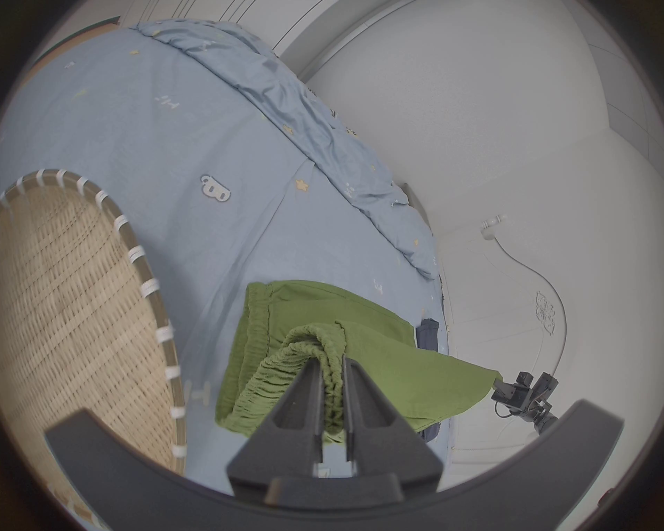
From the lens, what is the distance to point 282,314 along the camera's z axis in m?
0.218

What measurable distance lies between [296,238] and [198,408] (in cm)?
27.4

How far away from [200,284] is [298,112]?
0.489m

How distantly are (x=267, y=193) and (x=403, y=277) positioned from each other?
0.517m

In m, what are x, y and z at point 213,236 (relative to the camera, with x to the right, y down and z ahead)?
(-0.149, -0.036, 0.201)

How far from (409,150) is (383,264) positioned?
3.980 ft

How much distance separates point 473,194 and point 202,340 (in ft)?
6.100

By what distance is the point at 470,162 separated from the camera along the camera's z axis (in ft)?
3.712

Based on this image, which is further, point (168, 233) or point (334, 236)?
point (334, 236)

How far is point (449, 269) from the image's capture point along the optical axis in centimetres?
107.1

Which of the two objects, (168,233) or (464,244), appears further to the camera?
(464,244)

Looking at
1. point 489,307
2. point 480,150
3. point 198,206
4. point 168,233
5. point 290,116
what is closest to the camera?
point 168,233

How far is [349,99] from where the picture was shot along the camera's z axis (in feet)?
3.280

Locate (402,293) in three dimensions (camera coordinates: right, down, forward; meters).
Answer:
(0.231, 0.092, 0.564)

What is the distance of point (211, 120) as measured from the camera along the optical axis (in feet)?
0.784

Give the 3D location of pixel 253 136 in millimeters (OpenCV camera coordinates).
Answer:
(-162, -268, 307)

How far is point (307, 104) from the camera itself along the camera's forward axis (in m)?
0.404

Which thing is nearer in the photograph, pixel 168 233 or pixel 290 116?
pixel 168 233

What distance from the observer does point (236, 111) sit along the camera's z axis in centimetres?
29.1

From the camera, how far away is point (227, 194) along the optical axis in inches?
9.15

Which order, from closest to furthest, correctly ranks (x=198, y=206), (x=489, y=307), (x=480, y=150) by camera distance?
(x=198, y=206) → (x=489, y=307) → (x=480, y=150)

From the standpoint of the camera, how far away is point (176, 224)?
0.555 ft

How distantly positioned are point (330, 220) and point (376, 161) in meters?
0.435
